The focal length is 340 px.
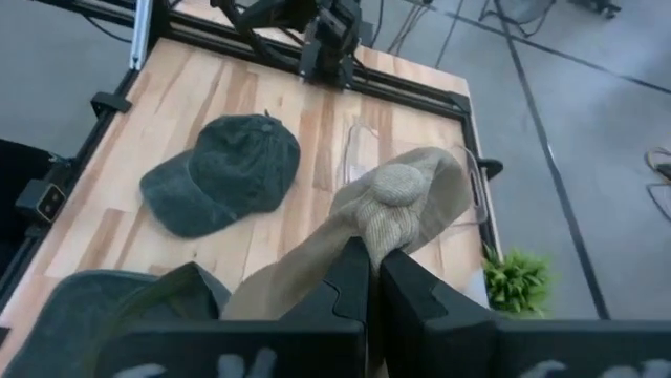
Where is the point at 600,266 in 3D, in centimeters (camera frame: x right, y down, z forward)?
(153.5, 43.7, 196.0)

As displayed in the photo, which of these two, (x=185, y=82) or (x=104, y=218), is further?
(x=185, y=82)

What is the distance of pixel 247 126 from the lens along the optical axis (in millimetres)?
552

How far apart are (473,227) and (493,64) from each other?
2495 millimetres

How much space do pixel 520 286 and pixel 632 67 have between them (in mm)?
4296

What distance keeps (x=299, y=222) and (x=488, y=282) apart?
1.063ft

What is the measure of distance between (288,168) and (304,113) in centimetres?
20.1

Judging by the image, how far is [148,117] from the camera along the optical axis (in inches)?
23.88

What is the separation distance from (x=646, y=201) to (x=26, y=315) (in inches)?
128.59

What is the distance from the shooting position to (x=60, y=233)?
472 mm

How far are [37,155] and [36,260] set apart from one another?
461 millimetres

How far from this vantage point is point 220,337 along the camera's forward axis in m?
0.036

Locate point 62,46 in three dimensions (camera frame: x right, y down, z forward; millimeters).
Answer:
(-1297, -682, 1596)

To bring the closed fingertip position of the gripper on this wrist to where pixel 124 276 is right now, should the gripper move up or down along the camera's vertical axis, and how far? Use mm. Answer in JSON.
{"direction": "down", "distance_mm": 91}

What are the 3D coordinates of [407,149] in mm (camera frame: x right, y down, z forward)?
(158, -92, 759)

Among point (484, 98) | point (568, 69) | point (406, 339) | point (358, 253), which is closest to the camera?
point (406, 339)

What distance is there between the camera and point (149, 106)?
0.617 m

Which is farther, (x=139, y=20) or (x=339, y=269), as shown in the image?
(x=139, y=20)

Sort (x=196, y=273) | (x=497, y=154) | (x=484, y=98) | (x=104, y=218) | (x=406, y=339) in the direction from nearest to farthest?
1. (x=406, y=339)
2. (x=196, y=273)
3. (x=104, y=218)
4. (x=497, y=154)
5. (x=484, y=98)

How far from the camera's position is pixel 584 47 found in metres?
3.385

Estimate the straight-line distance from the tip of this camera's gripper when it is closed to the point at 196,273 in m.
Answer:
0.407

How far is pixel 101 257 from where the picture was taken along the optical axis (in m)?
0.473

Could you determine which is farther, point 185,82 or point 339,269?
point 185,82

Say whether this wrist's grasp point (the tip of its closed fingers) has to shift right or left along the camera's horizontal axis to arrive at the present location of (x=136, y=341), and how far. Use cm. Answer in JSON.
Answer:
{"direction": "left", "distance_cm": 3.2}

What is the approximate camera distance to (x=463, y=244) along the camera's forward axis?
67.3cm

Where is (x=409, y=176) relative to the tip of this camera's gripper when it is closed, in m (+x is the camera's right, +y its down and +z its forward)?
(0.014, -0.023, 0.004)

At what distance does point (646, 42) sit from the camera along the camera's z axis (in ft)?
12.696
